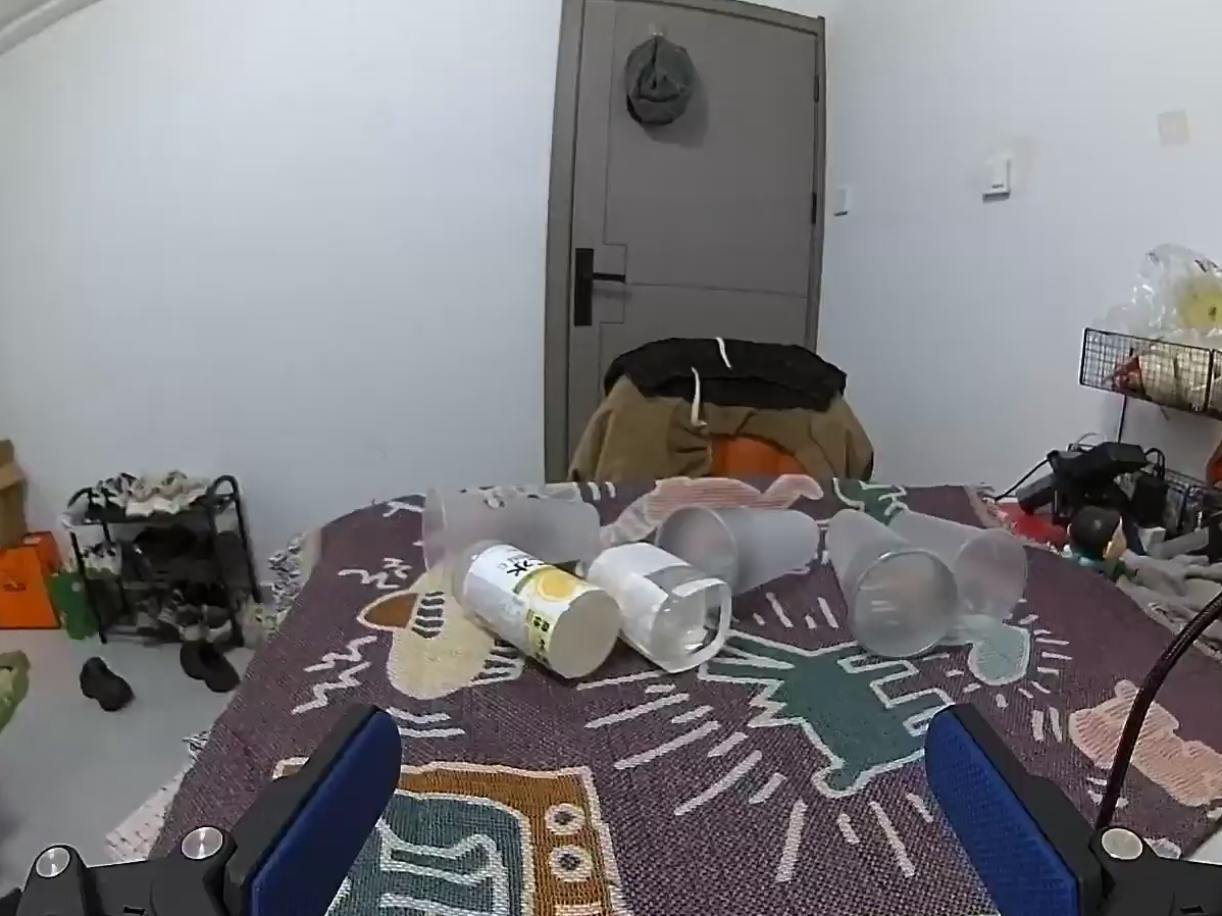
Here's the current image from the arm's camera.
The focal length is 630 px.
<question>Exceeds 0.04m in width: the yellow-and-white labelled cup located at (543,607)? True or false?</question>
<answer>true</answer>
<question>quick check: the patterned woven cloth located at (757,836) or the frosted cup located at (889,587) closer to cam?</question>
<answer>the patterned woven cloth</answer>
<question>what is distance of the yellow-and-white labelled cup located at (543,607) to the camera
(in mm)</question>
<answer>397mm</answer>
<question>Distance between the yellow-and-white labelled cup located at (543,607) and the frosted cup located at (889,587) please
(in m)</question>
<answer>0.245m</answer>
